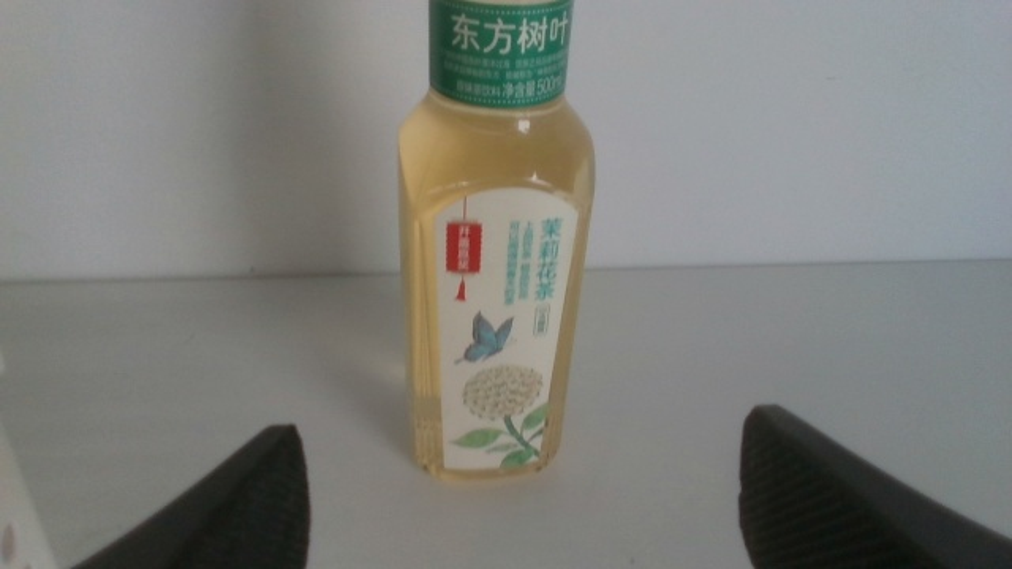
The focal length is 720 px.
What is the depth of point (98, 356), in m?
0.334
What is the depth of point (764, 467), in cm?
10.8
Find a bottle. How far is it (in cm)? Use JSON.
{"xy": [497, 147], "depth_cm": 21.3}
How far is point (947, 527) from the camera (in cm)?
7.9
